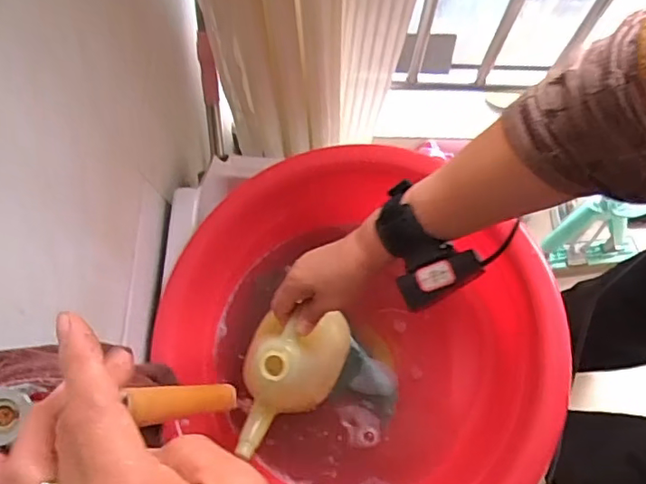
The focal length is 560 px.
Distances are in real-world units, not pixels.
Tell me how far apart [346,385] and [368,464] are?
9.6 centimetres

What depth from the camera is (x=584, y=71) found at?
0.333 m

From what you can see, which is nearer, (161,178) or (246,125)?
(161,178)

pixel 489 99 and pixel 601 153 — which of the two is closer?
pixel 601 153

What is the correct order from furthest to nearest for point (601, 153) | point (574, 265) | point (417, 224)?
point (574, 265)
point (417, 224)
point (601, 153)

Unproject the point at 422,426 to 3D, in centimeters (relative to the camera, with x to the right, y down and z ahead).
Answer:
(12.2, 22.8, 68.6)

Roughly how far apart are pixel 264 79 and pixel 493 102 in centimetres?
49.9

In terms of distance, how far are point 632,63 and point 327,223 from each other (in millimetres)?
469

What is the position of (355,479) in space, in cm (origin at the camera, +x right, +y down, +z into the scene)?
(3.9, 28.5, 66.9)

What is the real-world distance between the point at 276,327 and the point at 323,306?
7.7cm

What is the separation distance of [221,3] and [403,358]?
487mm

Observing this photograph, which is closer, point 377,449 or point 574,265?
point 377,449

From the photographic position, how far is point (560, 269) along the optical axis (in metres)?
1.132

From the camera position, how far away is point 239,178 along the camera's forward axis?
76.8 centimetres

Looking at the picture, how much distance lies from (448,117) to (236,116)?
1.458 ft

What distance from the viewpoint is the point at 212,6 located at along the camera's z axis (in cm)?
66.3

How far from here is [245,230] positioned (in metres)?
0.722

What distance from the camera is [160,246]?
0.696 metres

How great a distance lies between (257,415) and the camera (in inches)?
21.32

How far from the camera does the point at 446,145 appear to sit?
1.088 m

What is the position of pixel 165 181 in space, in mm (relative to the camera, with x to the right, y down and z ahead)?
(-207, -79, 729)

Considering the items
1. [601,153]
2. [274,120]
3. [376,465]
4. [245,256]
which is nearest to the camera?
[601,153]

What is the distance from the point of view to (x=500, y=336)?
2.257 feet
